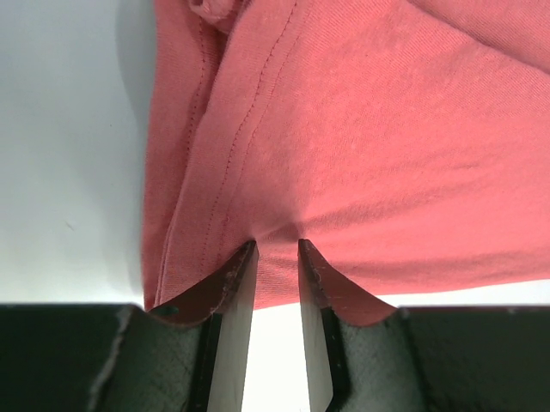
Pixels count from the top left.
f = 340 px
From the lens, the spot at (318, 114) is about five inches away.
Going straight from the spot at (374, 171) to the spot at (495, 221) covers four inches.
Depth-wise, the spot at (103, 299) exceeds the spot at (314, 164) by one inch.
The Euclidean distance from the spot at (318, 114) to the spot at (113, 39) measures three inches.
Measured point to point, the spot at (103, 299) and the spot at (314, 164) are four inches apart.
